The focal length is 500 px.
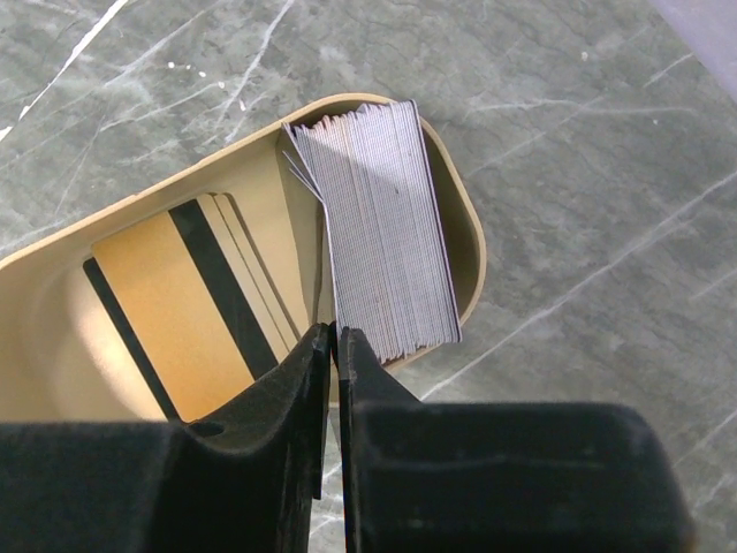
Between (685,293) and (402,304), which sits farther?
(685,293)

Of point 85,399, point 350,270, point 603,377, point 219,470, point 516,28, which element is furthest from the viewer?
point 603,377

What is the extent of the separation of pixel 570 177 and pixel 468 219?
67mm

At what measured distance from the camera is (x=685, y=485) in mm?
273

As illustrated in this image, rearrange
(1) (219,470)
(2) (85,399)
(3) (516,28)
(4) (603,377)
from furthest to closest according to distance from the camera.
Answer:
(4) (603,377)
(3) (516,28)
(2) (85,399)
(1) (219,470)

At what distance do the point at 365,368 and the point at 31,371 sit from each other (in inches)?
6.71

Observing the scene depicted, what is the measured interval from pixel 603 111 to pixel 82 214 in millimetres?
245

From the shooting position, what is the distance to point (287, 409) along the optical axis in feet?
0.268

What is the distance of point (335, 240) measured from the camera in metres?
0.181

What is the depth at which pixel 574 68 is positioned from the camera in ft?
0.786

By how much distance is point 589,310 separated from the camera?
9.95 inches

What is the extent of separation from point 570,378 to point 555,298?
42 millimetres

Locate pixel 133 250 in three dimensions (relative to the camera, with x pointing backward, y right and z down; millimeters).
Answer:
(-209, -100, -11)

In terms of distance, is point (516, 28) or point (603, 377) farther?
point (603, 377)

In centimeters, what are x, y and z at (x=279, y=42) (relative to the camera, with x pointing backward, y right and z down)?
(-21.5, -3.9, -10.2)

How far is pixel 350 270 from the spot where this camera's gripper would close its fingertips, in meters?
0.038

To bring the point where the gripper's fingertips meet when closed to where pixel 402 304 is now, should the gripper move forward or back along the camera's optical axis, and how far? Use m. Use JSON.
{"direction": "forward", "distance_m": 0.036}

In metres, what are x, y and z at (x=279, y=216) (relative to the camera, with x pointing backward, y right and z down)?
(-0.221, -0.040, -0.027)

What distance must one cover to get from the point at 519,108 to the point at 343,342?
6.53 inches

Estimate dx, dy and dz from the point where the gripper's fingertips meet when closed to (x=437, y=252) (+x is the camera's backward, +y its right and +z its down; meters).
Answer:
(-0.039, 0.035, -0.027)

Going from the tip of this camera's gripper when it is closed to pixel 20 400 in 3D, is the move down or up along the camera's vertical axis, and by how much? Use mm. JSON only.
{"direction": "down", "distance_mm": 32}

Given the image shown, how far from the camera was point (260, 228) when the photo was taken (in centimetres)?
22.0

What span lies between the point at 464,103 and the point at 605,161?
77 millimetres

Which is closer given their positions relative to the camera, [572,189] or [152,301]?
[152,301]

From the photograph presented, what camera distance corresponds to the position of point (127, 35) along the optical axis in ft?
0.671

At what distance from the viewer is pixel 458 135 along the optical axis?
9.17 inches

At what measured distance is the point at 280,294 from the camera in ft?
0.737
